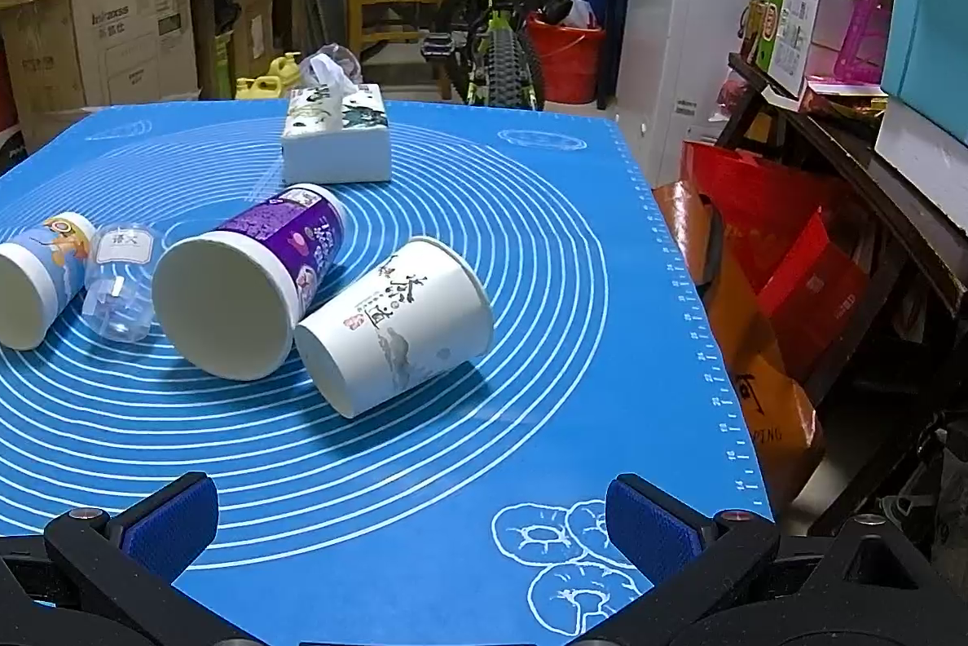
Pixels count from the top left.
**Someone sees this photo reflected in a mirror. Which half, left or right, should they look at to find the purple-printed paper cup at [230, 289]?**
right

**Pushed sideways the long way to the frame's border, which border does the purple-printed paper cup at [230, 289] hit, right or left?**
right

**Which one, the white printed cup at [22, 282] or the white ink-painted paper cup at [415, 315], is not the rightmost of the two?**
the white printed cup

**Two claims: the white printed cup at [22, 282] is to the left of the white ink-painted paper cup at [415, 315], or the white printed cup at [22, 282] is to the right of the white ink-painted paper cup at [415, 315], from the camera's view. Which direction appears in the true claim: left or right?**
left

